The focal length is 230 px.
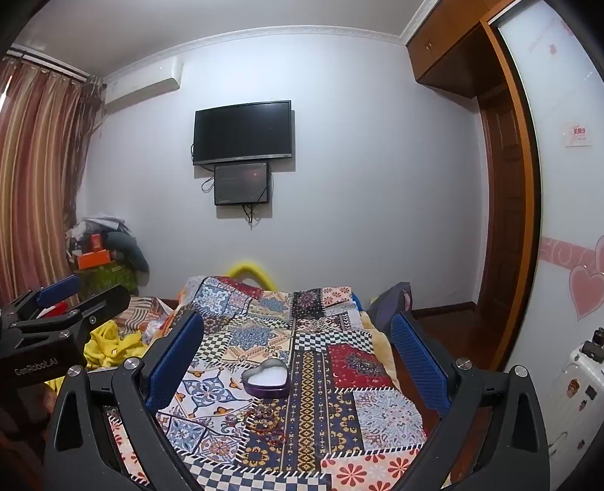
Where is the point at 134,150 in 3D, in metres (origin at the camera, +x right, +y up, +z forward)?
(-1.443, 0.837, 1.527)

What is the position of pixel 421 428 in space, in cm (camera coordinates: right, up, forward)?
(21.1, -31.3, 27.3)

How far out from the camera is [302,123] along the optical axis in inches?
60.71

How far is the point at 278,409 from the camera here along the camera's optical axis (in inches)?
13.81

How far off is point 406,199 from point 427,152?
18.04 inches

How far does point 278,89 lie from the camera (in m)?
1.489

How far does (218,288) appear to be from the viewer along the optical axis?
2.980ft

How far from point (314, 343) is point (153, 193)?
1.731 m

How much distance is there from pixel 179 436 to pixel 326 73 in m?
2.093

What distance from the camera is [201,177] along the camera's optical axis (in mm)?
1595

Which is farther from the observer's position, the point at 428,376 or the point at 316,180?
the point at 316,180

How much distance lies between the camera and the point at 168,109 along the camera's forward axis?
4.868ft

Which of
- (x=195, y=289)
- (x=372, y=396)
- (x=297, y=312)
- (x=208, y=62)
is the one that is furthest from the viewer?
(x=208, y=62)

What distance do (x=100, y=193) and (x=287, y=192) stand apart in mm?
1807

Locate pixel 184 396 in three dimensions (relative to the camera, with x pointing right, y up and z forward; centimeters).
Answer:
(-22.3, -28.9, 33.9)

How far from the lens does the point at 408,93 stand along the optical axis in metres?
1.493

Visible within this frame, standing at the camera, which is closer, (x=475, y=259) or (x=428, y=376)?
(x=428, y=376)

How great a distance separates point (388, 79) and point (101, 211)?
2.785 m

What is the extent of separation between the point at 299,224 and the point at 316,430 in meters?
1.439

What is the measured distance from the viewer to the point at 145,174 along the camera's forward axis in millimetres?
1568

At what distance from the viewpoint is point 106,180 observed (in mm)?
1549

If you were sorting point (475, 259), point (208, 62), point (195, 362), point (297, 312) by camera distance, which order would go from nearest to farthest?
point (195, 362) → point (297, 312) → point (208, 62) → point (475, 259)

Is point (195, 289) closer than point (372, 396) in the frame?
No
